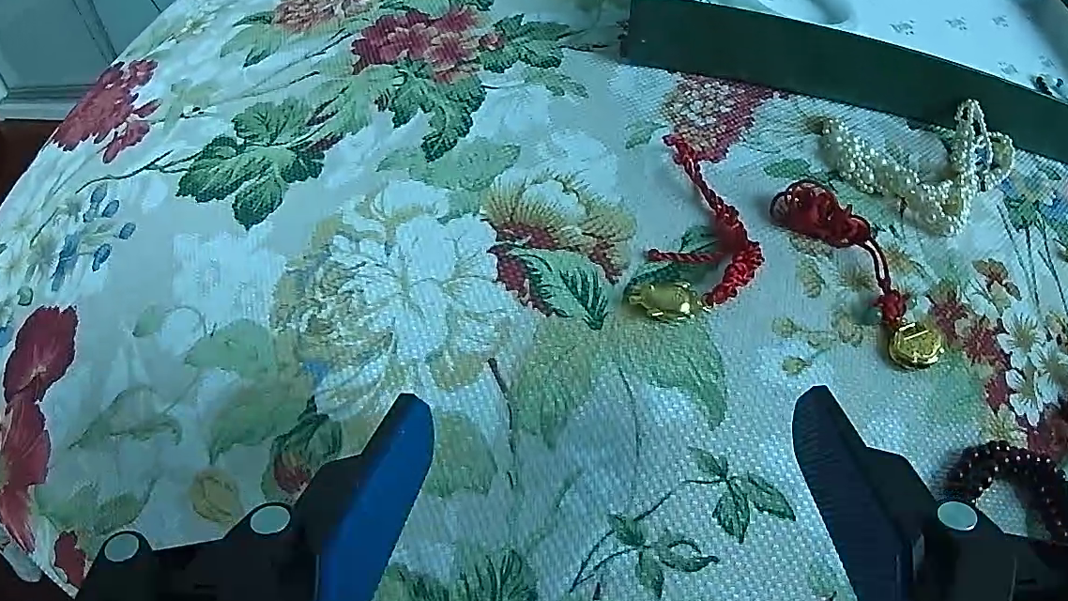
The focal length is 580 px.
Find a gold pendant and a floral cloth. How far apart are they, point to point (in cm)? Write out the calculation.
Gold pendant: at (662, 299), depth ≈ 16.6 cm
Floral cloth: at (380, 163), depth ≈ 19.8 cm
Gap in the image plane ≈ 11.0 cm
Depth gap = 19.8 − 16.6 = 3.2 cm
Distance = √(gap in the image plane² + depth gap²) = √(11.0² + 3.2²) = 11.5 cm
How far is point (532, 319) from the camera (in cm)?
16.5
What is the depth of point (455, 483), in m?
0.135
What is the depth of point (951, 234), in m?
0.192
